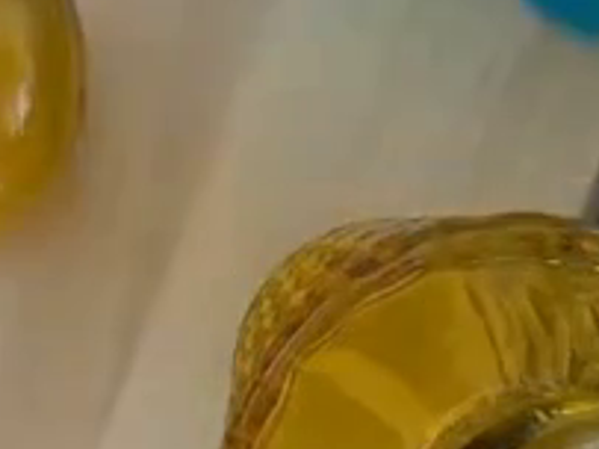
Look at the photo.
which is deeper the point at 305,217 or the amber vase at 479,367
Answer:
the point at 305,217
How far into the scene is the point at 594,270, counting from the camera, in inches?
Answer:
4 inches
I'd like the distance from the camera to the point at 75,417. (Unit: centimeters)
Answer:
21 centimeters
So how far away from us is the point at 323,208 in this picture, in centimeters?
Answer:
22 centimeters
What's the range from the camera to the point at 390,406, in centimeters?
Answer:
10 centimeters
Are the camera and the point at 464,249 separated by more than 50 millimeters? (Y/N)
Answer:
Y
